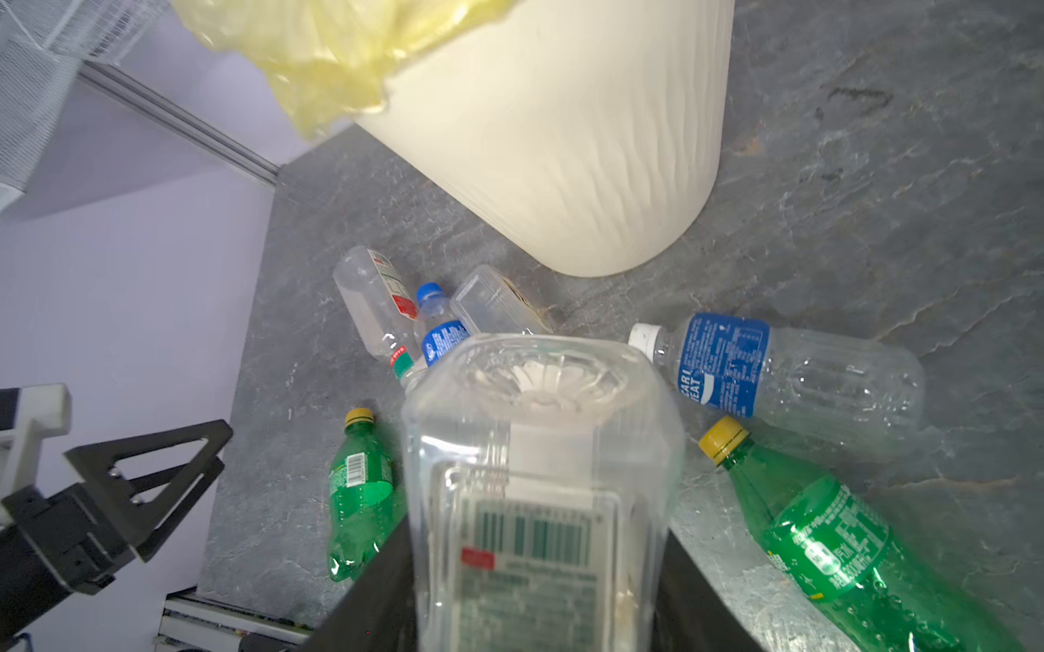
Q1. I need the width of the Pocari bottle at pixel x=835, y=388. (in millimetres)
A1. About 58 mm

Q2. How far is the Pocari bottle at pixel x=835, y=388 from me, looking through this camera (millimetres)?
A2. About 211 mm

